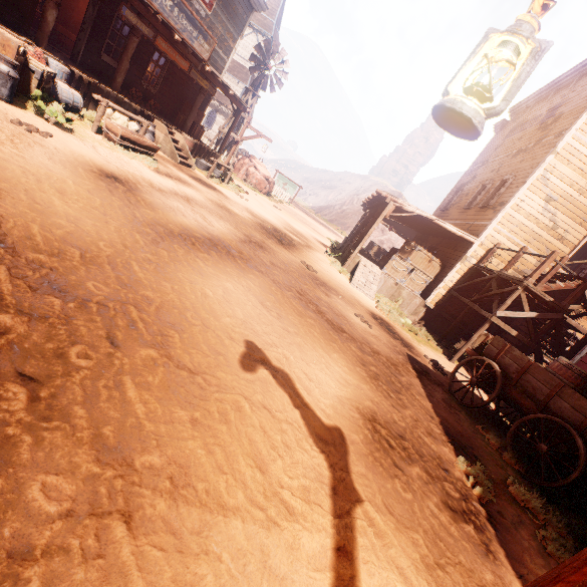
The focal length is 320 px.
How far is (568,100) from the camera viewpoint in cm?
1417

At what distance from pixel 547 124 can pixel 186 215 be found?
1647 centimetres

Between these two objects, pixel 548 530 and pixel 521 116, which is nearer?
pixel 548 530

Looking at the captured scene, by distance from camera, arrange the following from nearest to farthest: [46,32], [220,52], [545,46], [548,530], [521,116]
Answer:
1. [545,46]
2. [548,530]
3. [46,32]
4. [220,52]
5. [521,116]

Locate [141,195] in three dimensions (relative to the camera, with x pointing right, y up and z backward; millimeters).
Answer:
(-3061, 1974, -6471)

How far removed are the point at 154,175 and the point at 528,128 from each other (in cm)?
1794

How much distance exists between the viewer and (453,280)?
550 inches

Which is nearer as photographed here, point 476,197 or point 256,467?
point 256,467

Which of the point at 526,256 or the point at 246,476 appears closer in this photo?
the point at 246,476

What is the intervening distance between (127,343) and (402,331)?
937cm

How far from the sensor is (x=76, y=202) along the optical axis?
437cm

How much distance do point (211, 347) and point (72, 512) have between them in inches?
75.3

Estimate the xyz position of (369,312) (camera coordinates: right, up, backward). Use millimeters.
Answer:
(2359, -607, -10008)

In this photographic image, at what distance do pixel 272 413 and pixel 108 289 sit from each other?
1998 mm

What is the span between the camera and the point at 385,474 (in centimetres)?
321

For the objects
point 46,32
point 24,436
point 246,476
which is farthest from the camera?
point 46,32

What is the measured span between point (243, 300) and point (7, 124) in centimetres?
496

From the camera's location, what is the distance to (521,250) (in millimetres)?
11332

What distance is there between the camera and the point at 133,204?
18.8 feet

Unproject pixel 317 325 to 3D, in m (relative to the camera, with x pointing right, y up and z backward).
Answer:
(0.44, -0.61, -5.96)

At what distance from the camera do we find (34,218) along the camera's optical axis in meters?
3.43

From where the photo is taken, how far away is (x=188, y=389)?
2600mm

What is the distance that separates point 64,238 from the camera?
345cm
